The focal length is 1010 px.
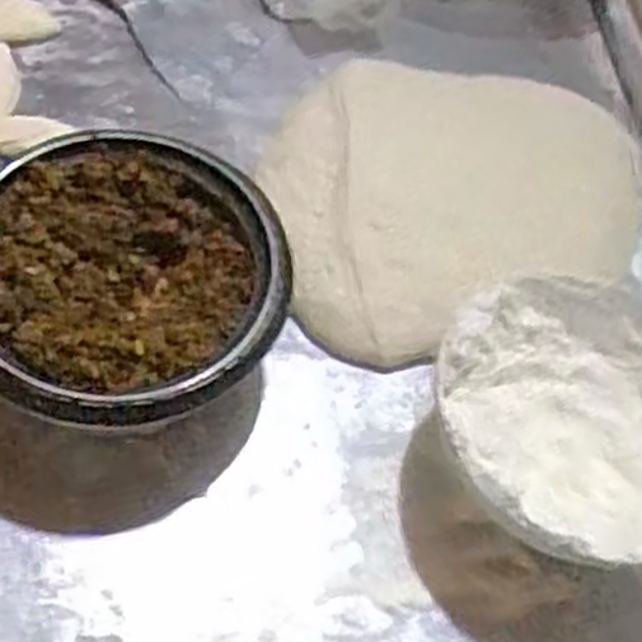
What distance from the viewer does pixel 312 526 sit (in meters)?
0.587

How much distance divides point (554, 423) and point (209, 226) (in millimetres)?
231

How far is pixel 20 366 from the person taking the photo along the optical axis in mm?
520

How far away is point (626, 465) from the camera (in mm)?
602

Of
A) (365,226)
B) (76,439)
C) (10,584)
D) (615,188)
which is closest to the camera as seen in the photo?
(10,584)

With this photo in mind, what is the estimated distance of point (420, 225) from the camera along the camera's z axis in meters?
0.672

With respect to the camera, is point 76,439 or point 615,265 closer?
point 76,439

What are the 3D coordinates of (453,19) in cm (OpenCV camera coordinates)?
(10.3, -23.6, 79.2)

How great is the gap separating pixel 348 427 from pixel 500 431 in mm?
100

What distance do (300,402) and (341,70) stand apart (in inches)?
10.64

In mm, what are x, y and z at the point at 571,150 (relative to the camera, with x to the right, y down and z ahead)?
(176, -121, 731)

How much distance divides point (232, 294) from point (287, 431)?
95mm

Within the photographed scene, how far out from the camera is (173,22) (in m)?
0.774

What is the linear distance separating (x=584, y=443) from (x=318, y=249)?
0.196m

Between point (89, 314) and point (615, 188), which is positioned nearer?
point (89, 314)

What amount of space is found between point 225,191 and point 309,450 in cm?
16.3

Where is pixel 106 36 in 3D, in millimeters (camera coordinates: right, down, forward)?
(-166, -221, 761)

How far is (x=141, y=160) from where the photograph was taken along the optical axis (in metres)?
0.602

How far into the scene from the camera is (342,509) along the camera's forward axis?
59.4 centimetres

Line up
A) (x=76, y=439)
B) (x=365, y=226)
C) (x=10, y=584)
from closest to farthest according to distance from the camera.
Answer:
(x=10, y=584) < (x=76, y=439) < (x=365, y=226)

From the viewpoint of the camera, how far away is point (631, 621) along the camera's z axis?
1.927ft

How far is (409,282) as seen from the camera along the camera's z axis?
25.65 inches

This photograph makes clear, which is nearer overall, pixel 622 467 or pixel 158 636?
pixel 158 636
